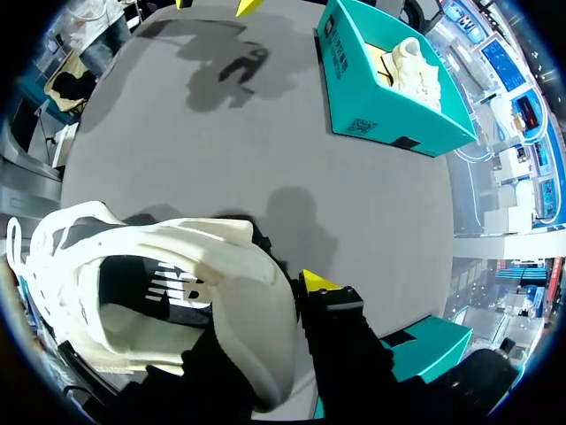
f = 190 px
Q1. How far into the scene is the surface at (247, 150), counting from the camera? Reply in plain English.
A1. That's 27.6cm.

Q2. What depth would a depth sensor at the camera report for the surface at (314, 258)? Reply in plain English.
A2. About 27.3cm from the camera.

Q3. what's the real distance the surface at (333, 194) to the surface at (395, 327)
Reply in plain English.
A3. Close to 31.6cm.

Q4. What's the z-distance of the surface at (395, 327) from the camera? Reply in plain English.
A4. I'd estimate 28.2cm.

